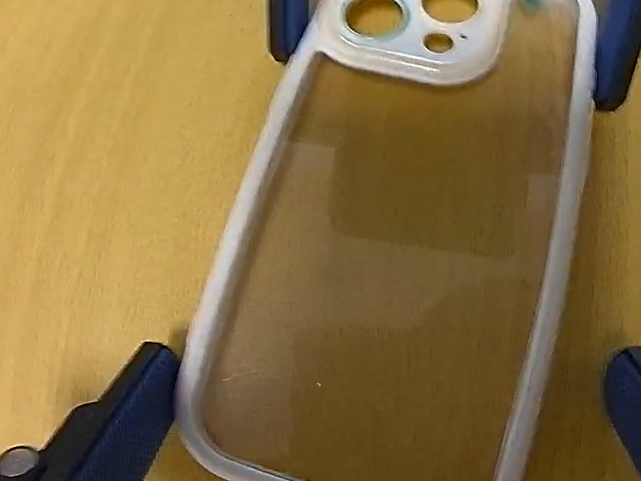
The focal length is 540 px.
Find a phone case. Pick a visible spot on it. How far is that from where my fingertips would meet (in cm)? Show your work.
Where the fingertips would meet: at (392, 337), depth ≈ 13.1 cm
Phone case: at (374, 333), depth ≈ 12.3 cm
Forward = object depth - fingertip depth = 12.3 - 13.1 = -0.8 cm
Right of the fingertips ≈ -0.4 cm
Down from the fingertips ≈ -0.3 cm
Straight-line distance = sqrt(forward^2 + right^2 + down^2) = sqrt((-0.8)^2 + (-0.4)^2 + (-0.3)^2) = 0.9 cm
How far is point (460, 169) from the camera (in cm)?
13.7
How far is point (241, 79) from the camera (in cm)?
14.7
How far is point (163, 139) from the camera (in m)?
0.140
